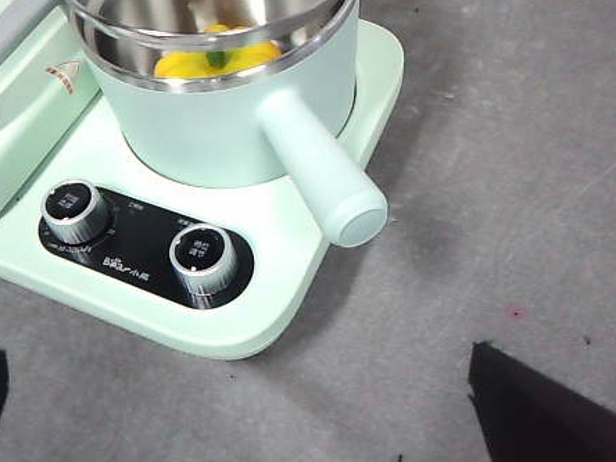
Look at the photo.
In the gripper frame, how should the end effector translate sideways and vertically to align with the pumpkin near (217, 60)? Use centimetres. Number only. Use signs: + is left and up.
[1.0, 3.4]
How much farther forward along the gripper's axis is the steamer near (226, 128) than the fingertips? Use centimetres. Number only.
21.0
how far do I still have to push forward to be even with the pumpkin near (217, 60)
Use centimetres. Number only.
20.0
